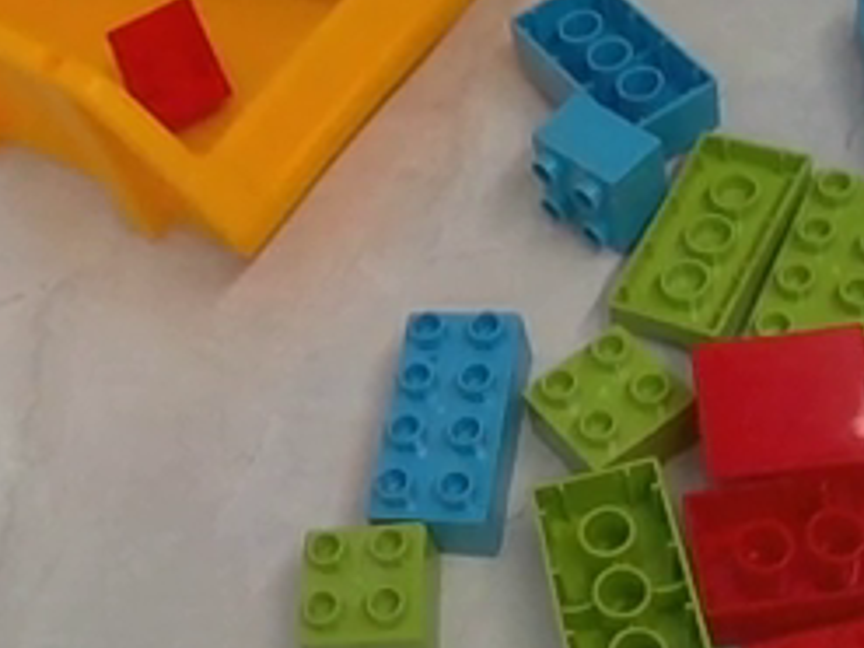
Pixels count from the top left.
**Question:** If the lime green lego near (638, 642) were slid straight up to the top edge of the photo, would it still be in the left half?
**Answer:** no

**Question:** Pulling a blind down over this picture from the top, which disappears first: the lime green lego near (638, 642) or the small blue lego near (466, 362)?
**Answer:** the small blue lego

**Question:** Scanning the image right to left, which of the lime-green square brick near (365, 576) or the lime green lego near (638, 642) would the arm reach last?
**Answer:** the lime-green square brick

